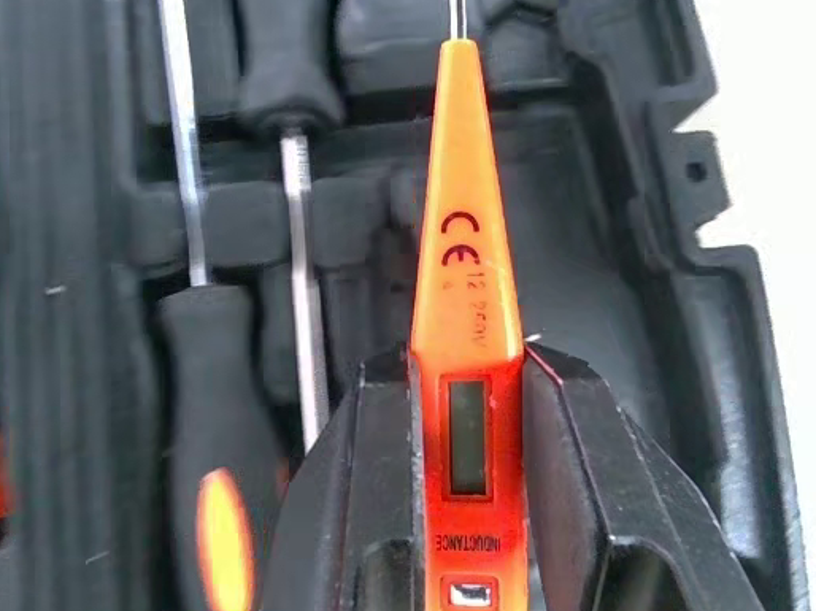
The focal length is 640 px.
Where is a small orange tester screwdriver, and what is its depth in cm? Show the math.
Location: (454, 251)
Edges: (412, 323), (517, 321)
Span in the image = sqrt((517 - 412)^2 + (323 - 321)^2) = 105 px
Physical span ≈ 1.5 cm
Distance = focal length * physical span / span in the image = 640 * 1.5 / 105 = 9.1 cm
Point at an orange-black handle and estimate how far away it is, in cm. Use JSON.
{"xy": [218, 505], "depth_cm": 12.3}
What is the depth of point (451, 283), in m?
0.091
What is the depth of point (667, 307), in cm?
14.3
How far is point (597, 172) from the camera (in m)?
0.156
